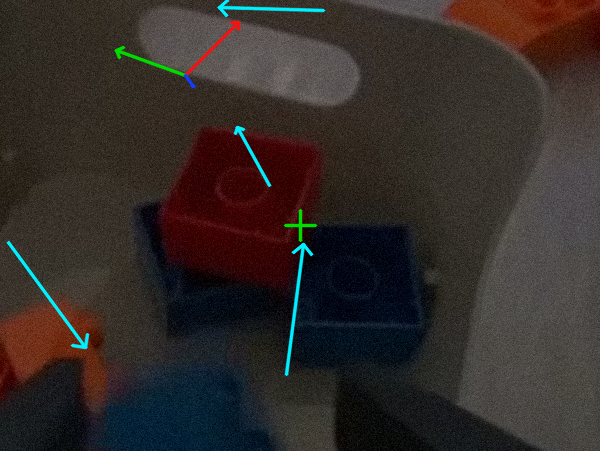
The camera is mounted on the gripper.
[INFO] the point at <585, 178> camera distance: 28.8 centimeters
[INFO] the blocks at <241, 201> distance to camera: 20.6 centimeters
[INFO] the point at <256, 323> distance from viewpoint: 22.9 centimeters
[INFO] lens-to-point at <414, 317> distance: 21.2 centimeters
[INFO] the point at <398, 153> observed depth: 21.8 centimeters
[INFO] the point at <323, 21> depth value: 19.8 centimeters
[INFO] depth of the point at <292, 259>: 20.0 centimeters
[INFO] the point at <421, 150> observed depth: 21.5 centimeters
